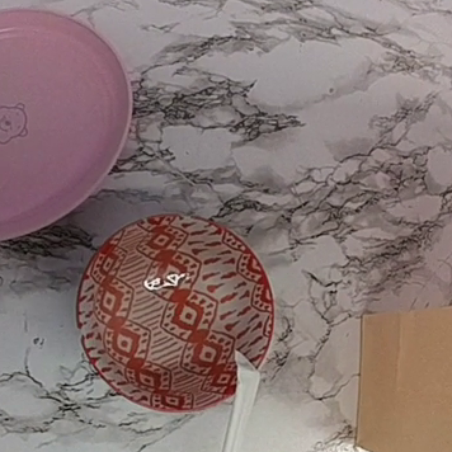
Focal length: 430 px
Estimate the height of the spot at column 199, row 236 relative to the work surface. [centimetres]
4.2 cm
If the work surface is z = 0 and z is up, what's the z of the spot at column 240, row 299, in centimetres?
3.1 cm
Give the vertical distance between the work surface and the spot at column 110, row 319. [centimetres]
2.0 cm
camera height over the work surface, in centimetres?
30.1 cm
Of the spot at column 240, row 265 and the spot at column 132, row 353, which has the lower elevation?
the spot at column 132, row 353
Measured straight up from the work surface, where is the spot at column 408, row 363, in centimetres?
6.4 cm
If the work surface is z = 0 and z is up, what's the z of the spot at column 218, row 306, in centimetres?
1.8 cm
